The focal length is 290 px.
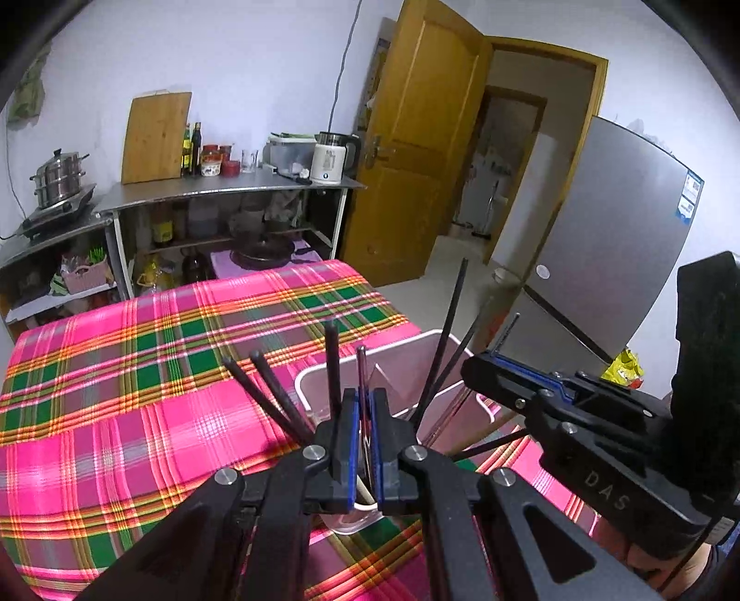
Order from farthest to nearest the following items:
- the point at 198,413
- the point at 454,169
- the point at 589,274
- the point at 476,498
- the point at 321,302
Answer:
1. the point at 454,169
2. the point at 589,274
3. the point at 321,302
4. the point at 198,413
5. the point at 476,498

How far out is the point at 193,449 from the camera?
234 mm

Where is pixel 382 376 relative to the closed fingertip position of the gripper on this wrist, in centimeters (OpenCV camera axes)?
(1.3, 0.8, 9.7)

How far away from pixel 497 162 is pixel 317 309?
3.91 m

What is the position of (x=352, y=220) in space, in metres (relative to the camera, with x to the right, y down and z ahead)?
(-0.079, -0.545, 1.440)

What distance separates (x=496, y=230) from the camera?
2714 millimetres

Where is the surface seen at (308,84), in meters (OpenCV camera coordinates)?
(-0.314, -1.277, 1.095)

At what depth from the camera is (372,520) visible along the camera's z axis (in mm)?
224

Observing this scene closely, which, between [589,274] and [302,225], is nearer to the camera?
[589,274]

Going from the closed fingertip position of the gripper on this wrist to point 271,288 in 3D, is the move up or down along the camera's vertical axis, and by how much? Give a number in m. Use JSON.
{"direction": "up", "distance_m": 0.098}

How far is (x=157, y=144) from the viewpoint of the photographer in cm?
82.8

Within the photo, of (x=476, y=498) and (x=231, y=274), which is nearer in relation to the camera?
(x=476, y=498)

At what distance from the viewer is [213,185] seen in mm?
905

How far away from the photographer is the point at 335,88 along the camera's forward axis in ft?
3.90

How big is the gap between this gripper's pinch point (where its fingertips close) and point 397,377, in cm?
12.3

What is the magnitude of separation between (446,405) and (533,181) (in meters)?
2.87

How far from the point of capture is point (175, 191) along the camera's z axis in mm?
807

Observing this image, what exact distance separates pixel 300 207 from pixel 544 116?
98.33 inches

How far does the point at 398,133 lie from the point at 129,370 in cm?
150.5

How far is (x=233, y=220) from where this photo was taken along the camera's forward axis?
4.170ft

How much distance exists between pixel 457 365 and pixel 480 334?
165.9 centimetres

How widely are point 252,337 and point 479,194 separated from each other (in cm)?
382.0

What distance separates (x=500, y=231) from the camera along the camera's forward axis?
267.1cm

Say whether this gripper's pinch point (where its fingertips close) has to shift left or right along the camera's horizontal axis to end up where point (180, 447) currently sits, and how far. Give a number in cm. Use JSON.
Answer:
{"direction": "left", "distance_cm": 19.5}

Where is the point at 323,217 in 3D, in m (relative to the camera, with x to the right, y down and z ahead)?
(-0.236, -0.583, 1.470)

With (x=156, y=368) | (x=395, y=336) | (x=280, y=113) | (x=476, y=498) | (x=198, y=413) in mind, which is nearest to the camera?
(x=476, y=498)
